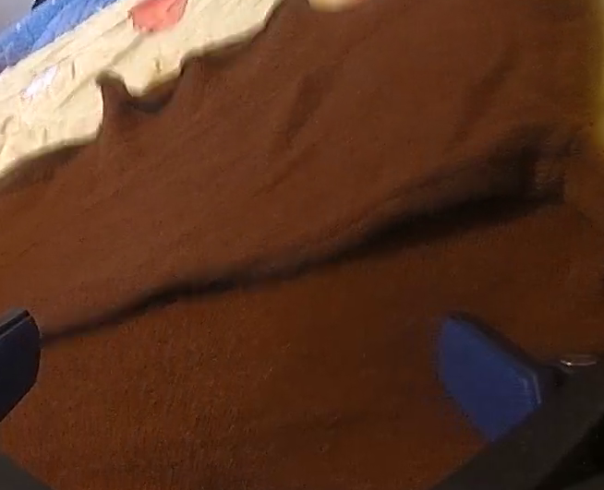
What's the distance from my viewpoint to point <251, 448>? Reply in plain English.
The range from the camera to point <251, 448> is 16.9 cm.
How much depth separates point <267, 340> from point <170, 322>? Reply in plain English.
In this image, point <170, 322> is behind point <267, 340> by roughly 3.2 cm.
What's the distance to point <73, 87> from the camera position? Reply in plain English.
Point <73, 87> is at a depth of 52.8 cm.
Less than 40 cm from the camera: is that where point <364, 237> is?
Yes.
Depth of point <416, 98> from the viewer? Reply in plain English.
The range from the camera to point <416, 98> is 23.1 cm.
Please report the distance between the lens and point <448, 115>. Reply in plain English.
From where the picture was taken, point <448, 115> is about 21.4 cm away.
